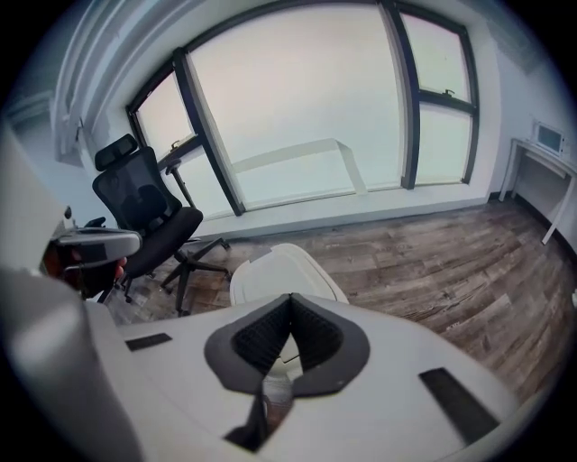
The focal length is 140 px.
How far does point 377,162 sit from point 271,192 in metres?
1.002

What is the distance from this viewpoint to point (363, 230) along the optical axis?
885mm

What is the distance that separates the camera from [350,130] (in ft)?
2.888

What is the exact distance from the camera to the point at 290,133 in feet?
3.119

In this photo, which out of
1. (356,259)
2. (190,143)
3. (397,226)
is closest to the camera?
(356,259)

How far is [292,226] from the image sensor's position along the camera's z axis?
1.064m

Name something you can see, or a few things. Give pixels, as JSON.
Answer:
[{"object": "lid", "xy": [275, 270]}]

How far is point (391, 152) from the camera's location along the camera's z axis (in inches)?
36.38

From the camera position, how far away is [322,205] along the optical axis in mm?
1121

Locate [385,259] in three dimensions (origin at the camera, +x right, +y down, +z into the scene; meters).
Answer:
(0.547, 0.184, 0.674)

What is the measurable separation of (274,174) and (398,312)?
1.282 m

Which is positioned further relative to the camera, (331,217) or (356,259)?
(331,217)

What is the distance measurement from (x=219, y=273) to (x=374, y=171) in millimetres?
1520

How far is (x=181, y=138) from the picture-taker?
97.2cm

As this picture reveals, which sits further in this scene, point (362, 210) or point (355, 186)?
point (355, 186)

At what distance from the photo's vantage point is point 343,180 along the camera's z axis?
1.141 metres

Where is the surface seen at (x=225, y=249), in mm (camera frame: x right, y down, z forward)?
(-557, 194, 1119)

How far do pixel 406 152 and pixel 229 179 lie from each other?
1615mm
